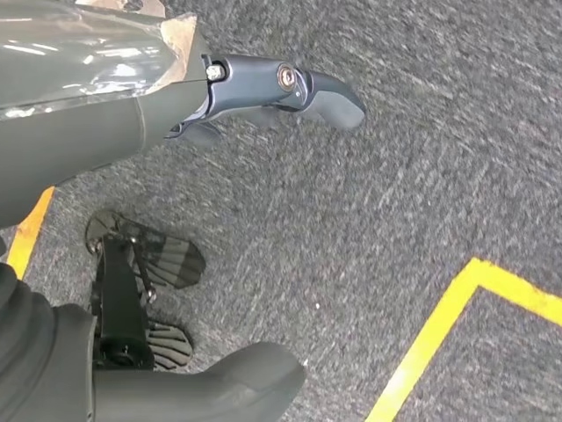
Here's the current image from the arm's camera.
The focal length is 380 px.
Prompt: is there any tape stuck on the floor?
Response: yes, there is

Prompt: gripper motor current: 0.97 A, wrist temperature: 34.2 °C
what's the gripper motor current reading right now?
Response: it's 0.97 A

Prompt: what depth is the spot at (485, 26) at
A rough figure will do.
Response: 358 millimetres

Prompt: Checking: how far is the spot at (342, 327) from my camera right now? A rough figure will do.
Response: 435 millimetres

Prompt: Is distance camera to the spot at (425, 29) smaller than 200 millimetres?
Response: Nope

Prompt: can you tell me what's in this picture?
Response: it's a view down at a speckled carpet with strips of yellow tape on it, with dark robot parts and gripper fingers along the left side.

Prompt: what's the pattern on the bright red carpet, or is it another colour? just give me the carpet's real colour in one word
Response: grey

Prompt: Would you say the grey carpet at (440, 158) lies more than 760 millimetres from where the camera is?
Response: Nope

